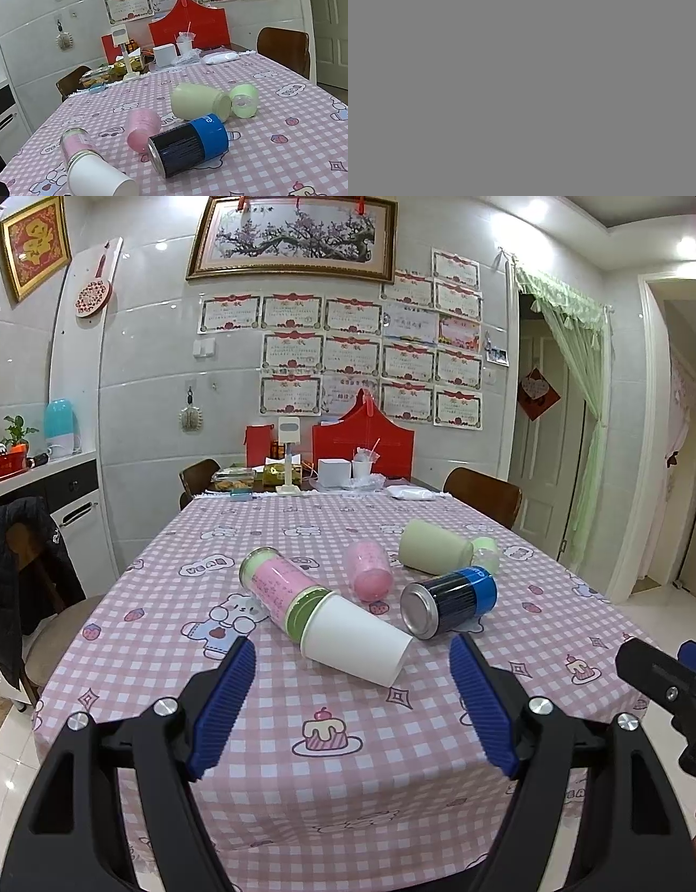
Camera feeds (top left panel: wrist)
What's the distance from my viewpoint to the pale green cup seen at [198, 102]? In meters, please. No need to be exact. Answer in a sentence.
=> The pale green cup seen at [198, 102] appears at a camera distance of 0.48 meters.
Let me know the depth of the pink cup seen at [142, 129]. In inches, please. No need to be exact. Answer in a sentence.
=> The pink cup seen at [142, 129] appears at a camera distance of 17 inches.
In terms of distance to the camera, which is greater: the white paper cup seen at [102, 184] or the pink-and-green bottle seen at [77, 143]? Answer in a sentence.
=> Between the white paper cup seen at [102, 184] and the pink-and-green bottle seen at [77, 143], the greater distance from the camera belongs to the pink-and-green bottle.
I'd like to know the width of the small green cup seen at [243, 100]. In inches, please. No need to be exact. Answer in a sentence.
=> A gripper closing on the small green cup seen at [243, 100] needs an opening of about 2 inches.
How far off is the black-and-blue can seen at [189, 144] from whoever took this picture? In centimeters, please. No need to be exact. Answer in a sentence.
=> The distance between the lens and the black-and-blue can seen at [189, 144] is 35 centimeters.
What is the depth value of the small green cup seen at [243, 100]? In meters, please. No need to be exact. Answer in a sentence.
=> The small green cup seen at [243, 100] lies at roughly 0.48 meters from the camera.
